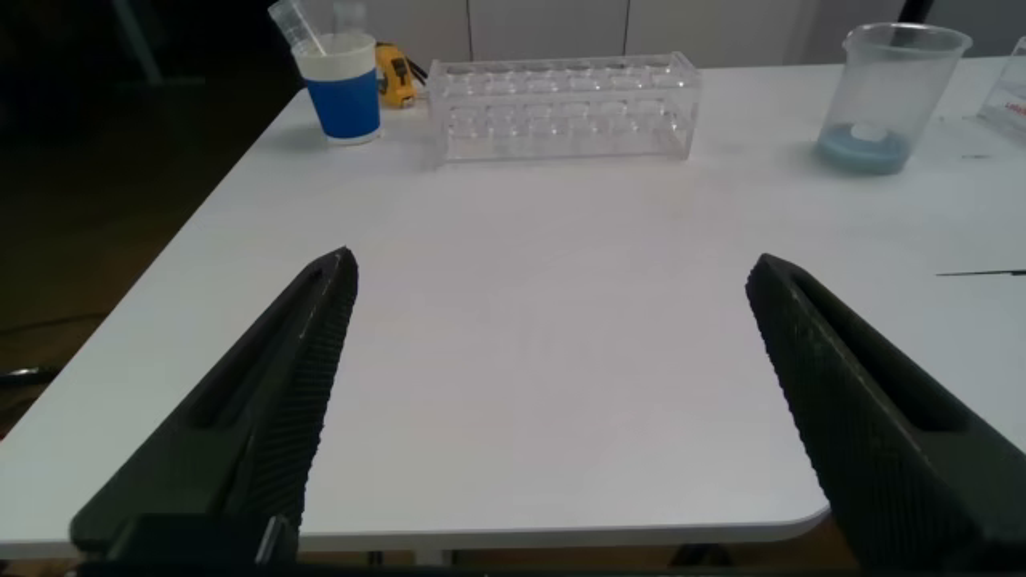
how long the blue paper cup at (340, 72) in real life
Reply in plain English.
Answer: Measured end to end, the blue paper cup at (340, 72) is approximately 98 mm.
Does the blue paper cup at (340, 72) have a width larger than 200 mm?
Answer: No.
